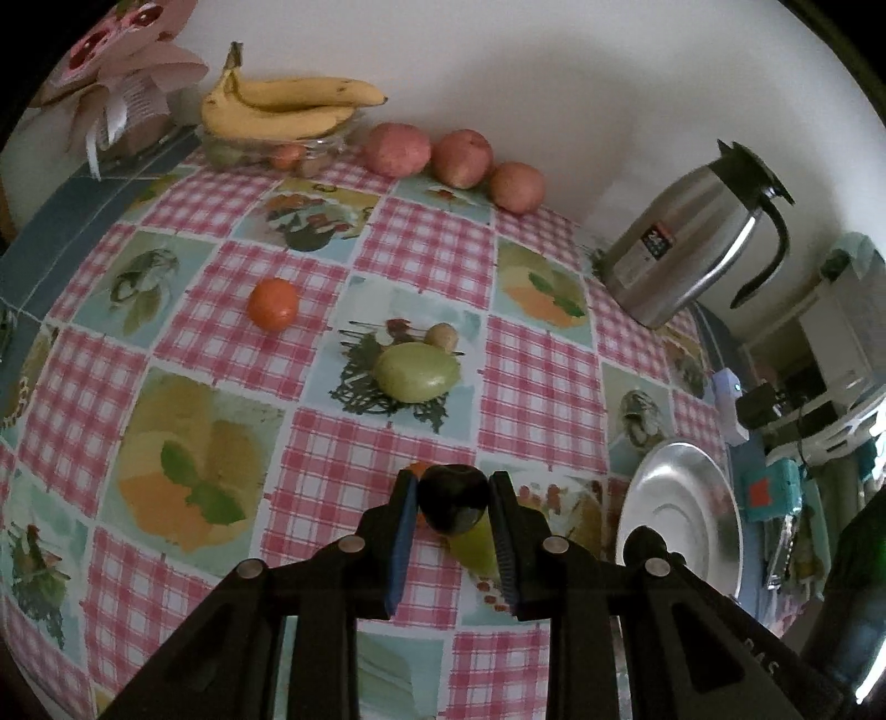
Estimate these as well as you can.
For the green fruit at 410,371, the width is 3.7 centimeters.
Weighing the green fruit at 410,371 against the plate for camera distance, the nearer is the green fruit.
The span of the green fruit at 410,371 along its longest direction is 5.5 centimeters.
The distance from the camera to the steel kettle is 27.2 centimeters.
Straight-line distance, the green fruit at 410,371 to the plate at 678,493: 29.5 centimeters.
